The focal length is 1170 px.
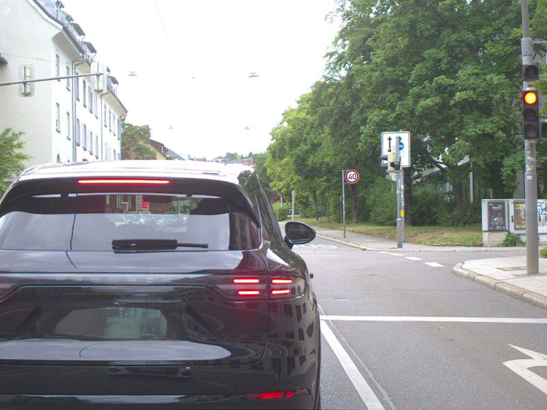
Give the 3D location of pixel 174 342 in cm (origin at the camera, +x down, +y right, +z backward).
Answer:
(62, -44, -528)

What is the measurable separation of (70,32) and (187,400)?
65.2 meters

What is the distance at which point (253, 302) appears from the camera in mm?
5487

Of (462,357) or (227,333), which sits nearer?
(227,333)

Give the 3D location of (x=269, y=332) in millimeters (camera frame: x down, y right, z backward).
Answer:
(593, -20, -5467)

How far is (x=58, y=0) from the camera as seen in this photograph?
70033 millimetres

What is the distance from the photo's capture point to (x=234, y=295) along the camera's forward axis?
5398 millimetres

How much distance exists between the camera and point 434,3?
4283cm

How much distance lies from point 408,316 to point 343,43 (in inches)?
1882

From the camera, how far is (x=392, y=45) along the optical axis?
153 ft

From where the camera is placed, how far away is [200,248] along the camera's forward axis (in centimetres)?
536

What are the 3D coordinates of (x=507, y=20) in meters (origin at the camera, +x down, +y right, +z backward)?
(-6.82, 8.71, -43.76)

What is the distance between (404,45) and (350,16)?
9.72 meters

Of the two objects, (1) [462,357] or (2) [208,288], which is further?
(1) [462,357]

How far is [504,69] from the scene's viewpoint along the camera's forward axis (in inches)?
1646

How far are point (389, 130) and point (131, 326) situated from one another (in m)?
38.9

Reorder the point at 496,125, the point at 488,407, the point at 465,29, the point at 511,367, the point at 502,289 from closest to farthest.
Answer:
the point at 488,407 → the point at 511,367 → the point at 502,289 → the point at 496,125 → the point at 465,29

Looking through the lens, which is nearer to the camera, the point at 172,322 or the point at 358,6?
the point at 172,322

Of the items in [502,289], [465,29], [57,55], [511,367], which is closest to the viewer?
[511,367]

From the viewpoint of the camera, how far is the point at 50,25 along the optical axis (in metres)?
68.4

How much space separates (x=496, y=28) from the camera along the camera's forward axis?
42.2 meters

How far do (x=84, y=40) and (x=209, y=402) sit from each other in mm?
69411

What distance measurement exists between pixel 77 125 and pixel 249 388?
6978cm
